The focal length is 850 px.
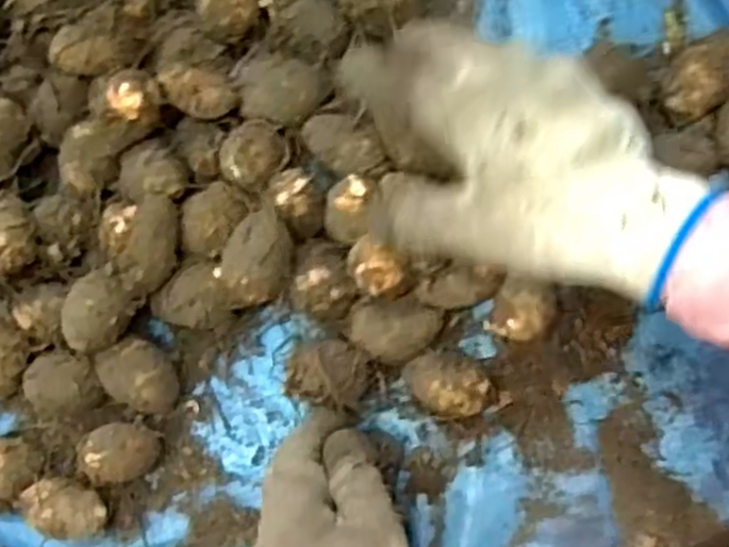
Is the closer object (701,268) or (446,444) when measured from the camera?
(701,268)

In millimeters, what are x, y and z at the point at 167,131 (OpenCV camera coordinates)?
(-114, -82, 507)

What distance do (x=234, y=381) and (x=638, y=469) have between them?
237mm

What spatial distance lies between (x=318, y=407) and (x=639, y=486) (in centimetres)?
17.9

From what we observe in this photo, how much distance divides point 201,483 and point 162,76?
0.769 ft

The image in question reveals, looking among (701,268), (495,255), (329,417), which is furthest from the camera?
(329,417)

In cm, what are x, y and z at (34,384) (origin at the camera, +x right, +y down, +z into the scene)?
(-18.8, 6.4, 48.9)

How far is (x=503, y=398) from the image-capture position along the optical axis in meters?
0.47

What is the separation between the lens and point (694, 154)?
0.45m

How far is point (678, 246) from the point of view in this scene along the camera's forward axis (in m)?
0.34

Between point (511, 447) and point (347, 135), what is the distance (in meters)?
0.20

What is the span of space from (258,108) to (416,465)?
0.22 meters

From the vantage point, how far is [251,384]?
1.647 feet

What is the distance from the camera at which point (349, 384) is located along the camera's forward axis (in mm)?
454

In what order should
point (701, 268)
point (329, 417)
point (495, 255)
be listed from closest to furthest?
point (701, 268) < point (495, 255) < point (329, 417)

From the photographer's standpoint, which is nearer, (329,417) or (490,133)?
(490,133)

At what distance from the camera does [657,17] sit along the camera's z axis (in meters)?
0.49

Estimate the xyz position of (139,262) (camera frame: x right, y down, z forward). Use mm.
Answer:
(-124, -6, 476)

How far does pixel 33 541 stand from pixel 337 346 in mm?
223

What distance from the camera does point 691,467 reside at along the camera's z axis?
1.493 feet

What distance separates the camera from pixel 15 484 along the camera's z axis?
0.49 m

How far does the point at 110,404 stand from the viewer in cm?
50.9
